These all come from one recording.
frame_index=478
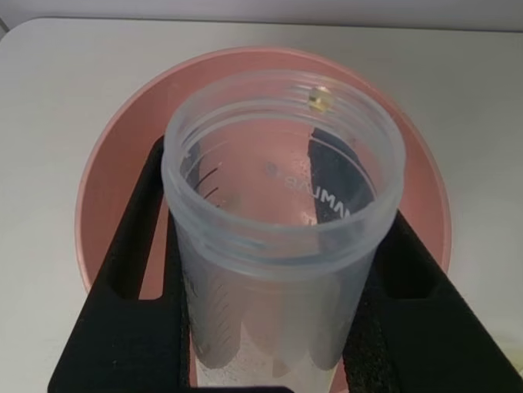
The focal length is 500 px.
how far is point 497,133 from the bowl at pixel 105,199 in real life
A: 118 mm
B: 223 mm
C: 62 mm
B
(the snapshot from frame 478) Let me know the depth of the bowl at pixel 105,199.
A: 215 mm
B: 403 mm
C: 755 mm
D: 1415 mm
A
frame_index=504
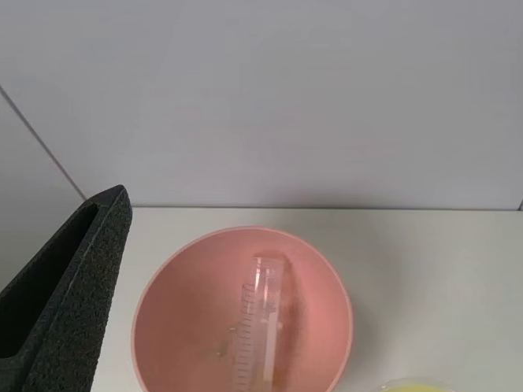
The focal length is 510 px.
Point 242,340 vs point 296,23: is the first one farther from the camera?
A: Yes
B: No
A
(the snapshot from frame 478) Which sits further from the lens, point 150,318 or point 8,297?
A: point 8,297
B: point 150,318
A
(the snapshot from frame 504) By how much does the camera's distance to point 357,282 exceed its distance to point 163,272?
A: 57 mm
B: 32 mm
A
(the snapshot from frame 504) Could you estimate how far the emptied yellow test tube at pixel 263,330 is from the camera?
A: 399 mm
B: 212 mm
A
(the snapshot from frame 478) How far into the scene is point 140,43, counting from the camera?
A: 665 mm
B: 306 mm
B
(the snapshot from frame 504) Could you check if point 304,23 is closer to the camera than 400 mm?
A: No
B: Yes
B
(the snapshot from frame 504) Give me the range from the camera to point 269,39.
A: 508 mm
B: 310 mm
B
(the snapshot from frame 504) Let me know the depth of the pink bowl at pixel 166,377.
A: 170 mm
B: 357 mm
B
